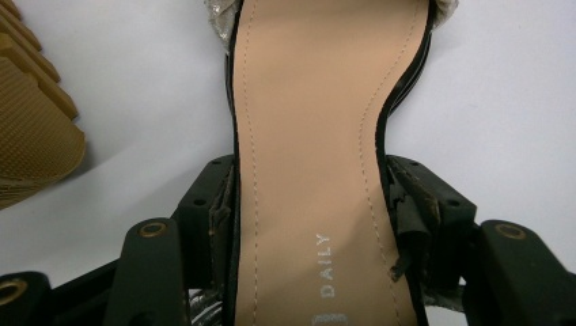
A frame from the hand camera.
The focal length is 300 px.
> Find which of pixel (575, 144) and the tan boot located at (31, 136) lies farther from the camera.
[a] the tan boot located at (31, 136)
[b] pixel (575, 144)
[b] pixel (575, 144)
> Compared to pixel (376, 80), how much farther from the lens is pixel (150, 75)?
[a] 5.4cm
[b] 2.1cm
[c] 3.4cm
[c] 3.4cm
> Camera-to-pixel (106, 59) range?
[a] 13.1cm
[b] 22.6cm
[a] 13.1cm
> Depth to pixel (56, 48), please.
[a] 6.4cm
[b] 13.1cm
[b] 13.1cm
